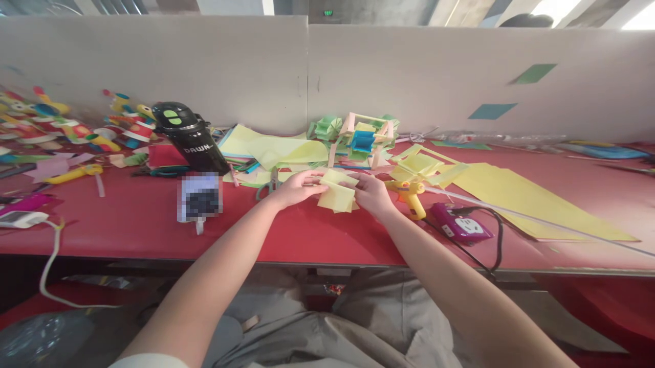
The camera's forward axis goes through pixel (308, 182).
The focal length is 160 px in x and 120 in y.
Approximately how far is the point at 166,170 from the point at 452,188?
81.0 cm

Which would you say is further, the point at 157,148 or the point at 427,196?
the point at 157,148

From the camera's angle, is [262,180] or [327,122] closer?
[262,180]

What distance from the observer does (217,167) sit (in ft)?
1.463

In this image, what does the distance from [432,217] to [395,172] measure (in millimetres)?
156

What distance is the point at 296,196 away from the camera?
0.290m

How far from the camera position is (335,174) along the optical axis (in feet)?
1.143

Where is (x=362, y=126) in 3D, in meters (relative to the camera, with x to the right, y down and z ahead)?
(0.174, -0.237, 0.514)

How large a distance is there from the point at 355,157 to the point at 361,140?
0.226 feet

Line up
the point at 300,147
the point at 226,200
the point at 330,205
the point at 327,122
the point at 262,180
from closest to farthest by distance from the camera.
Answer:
1. the point at 330,205
2. the point at 226,200
3. the point at 262,180
4. the point at 300,147
5. the point at 327,122

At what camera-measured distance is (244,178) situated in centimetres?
45.0

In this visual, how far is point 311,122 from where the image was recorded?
2.099ft

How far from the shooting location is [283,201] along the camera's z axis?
28.1cm

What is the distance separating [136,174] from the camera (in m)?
0.469

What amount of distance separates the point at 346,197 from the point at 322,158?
0.244 meters

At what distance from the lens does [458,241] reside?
0.988 feet

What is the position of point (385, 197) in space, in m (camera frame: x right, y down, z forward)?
(0.143, 0.038, 0.296)

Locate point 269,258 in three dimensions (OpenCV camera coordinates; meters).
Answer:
(-0.072, 0.193, 0.305)

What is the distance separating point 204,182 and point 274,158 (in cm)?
21.0

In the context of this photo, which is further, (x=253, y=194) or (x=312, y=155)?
(x=312, y=155)

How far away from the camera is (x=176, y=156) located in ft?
1.548

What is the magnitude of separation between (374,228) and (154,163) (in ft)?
2.051

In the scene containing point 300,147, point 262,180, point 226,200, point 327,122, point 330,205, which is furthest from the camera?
point 327,122
